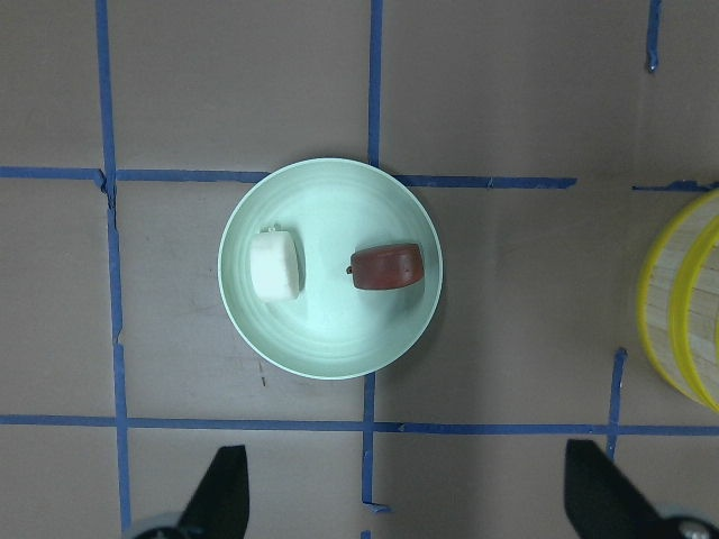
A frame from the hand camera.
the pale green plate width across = 197 millimeters
